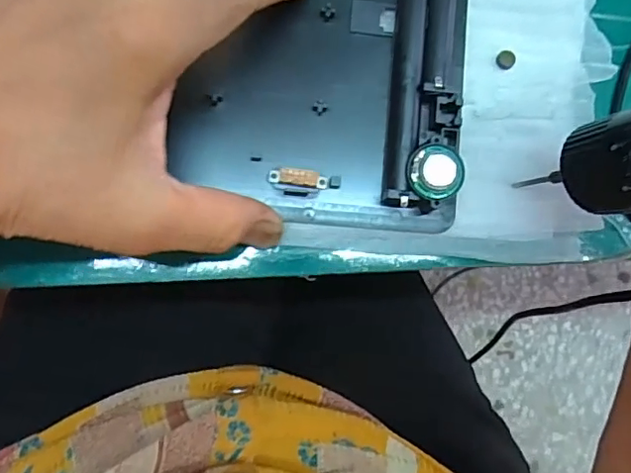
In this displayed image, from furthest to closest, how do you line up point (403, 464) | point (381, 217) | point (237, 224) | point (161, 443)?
1. point (403, 464)
2. point (161, 443)
3. point (381, 217)
4. point (237, 224)

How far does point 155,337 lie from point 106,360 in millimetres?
36

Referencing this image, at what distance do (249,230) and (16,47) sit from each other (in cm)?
9.8

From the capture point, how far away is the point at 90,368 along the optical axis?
0.39 meters

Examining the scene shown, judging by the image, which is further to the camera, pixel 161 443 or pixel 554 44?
pixel 161 443

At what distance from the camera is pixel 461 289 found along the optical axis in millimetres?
994

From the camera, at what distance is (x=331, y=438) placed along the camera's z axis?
316 mm

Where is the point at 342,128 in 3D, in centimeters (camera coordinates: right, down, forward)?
(1.2, -4.7, 23.8)

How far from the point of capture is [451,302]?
3.264ft

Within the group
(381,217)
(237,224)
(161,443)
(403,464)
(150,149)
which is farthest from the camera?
(403,464)

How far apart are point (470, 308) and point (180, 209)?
2.858ft

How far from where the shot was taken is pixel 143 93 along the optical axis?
0.567 feet

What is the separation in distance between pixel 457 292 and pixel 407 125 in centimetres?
81.0

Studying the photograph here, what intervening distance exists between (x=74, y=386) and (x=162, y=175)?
0.25 metres

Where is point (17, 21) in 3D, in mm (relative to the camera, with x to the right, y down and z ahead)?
(-89, -65, 165)

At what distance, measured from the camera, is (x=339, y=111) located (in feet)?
0.78

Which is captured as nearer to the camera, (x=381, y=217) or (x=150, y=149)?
(x=150, y=149)

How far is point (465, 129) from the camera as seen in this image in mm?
240

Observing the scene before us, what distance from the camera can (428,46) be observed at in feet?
0.76

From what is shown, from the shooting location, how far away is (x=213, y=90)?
229mm

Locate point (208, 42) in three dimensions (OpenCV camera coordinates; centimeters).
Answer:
(-3.5, -6.5, 18.3)

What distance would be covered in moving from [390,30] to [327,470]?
22.0 centimetres

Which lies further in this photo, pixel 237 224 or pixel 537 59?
pixel 537 59
